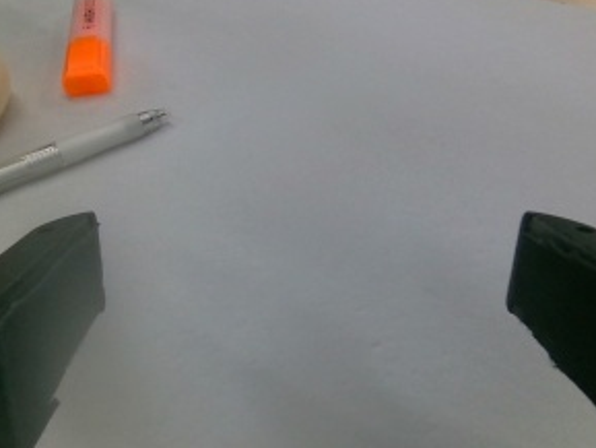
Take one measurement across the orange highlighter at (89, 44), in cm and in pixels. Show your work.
Real span ≈ 2.2 cm
Opposite edges: (69, 44), (110, 44)
Apparent span = 110 - 69 = 41 px
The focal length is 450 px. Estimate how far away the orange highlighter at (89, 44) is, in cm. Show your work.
Distance from the camera = focal length · real span / apparent span = 450 · 2.2 / 41 = 24.1 cm
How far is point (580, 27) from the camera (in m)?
0.297
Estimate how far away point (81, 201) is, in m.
0.182
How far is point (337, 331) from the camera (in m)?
0.142
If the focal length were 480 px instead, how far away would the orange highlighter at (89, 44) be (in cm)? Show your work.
Distance from the camera = focal length · real span / apparent span = 480 · 2.2 / 41 = 25.8 cm
